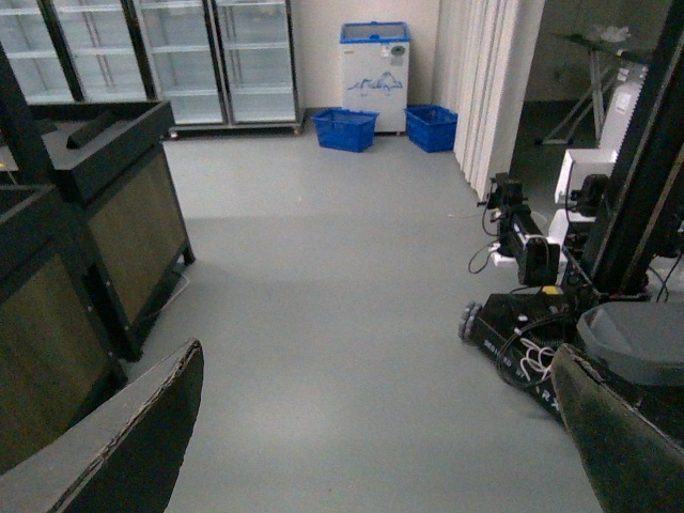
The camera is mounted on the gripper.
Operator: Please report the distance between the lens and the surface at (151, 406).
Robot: ~7.6 centimeters.
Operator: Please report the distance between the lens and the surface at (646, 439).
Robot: ~7.3 centimeters.
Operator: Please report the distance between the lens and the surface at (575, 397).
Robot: ~9.1 centimeters.
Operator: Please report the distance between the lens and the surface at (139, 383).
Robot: ~8.1 centimeters.
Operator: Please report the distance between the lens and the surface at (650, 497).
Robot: ~7.3 centimeters.
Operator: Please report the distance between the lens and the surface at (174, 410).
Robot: ~8.5 centimeters.
